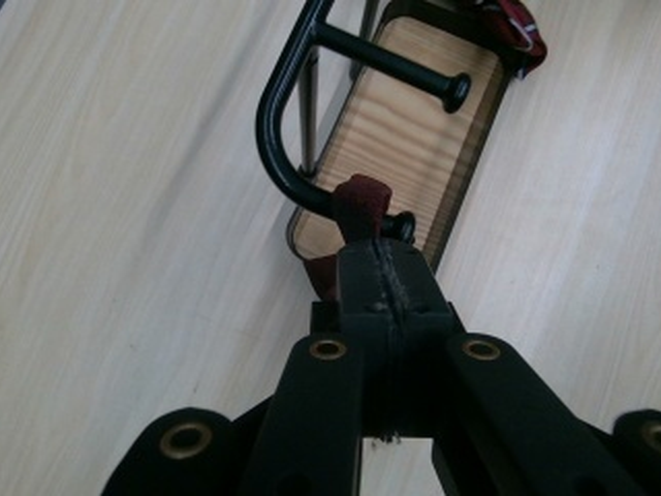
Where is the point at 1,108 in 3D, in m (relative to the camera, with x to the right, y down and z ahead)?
(-0.240, -0.102, 0.327)

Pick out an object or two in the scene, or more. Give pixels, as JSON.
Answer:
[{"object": "knobbed peg", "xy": [401, 224]}]

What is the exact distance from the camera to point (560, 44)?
1.093ft

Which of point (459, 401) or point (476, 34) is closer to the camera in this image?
point (459, 401)

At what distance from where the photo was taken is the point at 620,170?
1.053 ft

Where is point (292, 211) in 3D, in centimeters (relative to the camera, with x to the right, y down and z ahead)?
(-2.7, -2.6, 31.8)

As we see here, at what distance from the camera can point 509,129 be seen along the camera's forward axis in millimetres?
325

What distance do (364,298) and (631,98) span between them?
1.126 ft

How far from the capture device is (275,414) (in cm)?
6.0

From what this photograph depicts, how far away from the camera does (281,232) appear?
1.037 ft

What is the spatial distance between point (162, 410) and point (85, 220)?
0.14m

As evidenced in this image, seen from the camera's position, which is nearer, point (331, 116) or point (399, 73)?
point (399, 73)

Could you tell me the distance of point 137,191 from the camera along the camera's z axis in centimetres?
32.0

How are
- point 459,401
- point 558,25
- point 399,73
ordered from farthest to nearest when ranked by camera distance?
1. point 558,25
2. point 399,73
3. point 459,401

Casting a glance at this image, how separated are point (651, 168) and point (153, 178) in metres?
0.36

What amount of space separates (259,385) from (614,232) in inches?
10.71

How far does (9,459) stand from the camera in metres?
0.30

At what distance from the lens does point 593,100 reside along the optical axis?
327 millimetres
